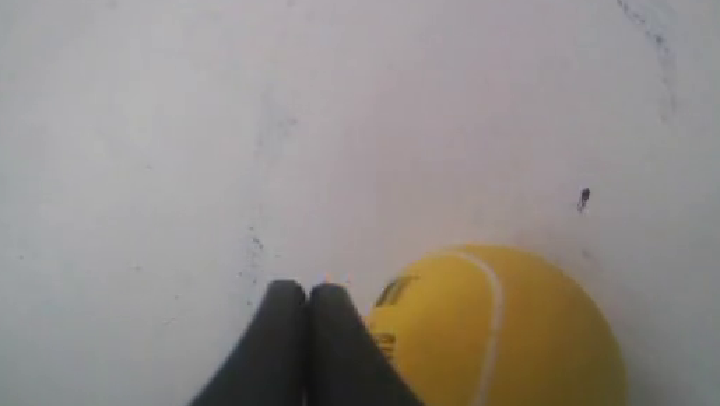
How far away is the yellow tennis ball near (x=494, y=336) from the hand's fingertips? 4.2 cm.
